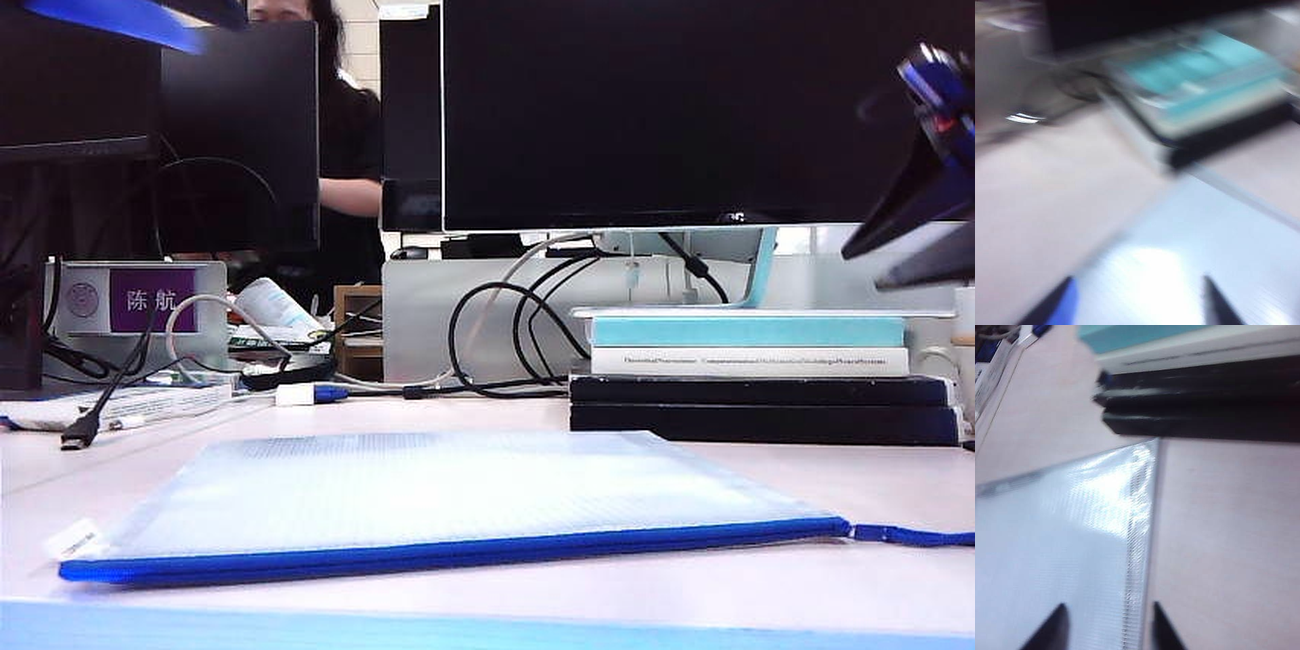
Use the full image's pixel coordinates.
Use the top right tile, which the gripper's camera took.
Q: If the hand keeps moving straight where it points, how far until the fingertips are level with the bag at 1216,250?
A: About 21.2 centimetres.
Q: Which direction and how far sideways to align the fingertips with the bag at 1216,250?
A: Right 6.6 centimetres.
